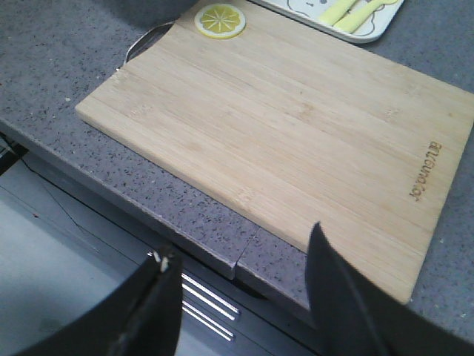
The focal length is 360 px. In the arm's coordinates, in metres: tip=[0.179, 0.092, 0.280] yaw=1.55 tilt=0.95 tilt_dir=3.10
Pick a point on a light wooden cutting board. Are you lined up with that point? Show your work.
Light wooden cutting board: at (298, 127)
Spot straight below the gripper: (237, 348)
Offset right in the image ≈ 0.060 m
Offset up in the image ≈ 0.187 m
Image right, in the arm's axes = (cos(yaw), sin(yaw)) = (cos(1.55), sin(1.55)) = (0.021, 1.000)
Image up, in the arm's axes = (-sin(yaw), cos(yaw)) = (-1.000, 0.021)
Move = offset right × image right + offset up × image up = 0.060 × (0.021, 1.000) + 0.187 × (-1.000, 0.021) = (-0.186, 0.064) m
Goal = tip + move = (0.179, 0.092) + (-0.186, 0.064) = (-0.007, 0.156) m
Length of the move = √((-0.186)² + 0.064²) = 0.197 m
Lined up (within 0.02 m)? 0.197 ≥ 0.02, so no
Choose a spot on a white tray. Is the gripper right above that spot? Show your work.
White tray: at (369, 30)
Spot straight below the gripper: (237, 348)
Offset right in the image ≈ 0.163 m
Offset up in the image ≈ 0.347 m
Image right, in the arm's axes = (cos(yaw), sin(yaw)) = (cos(1.55), sin(1.55)) = (0.021, 1.000)
Image up, in the arm's axes = (-sin(yaw), cos(yaw)) = (-1.000, 0.021)
Move = offset right × image right + offset up × image up = 0.163 × (0.021, 1.000) + 0.347 × (-1.000, 0.021) = (-0.344, 0.170) m
Goal = tip + move = (0.179, 0.092) + (-0.344, 0.170) = (-0.165, 0.262) m
Length of the move = √((-0.344)² + 0.170²) = 0.384 m
Lined up (within 0.02 m)? 0.384 ≥ 0.02, so no
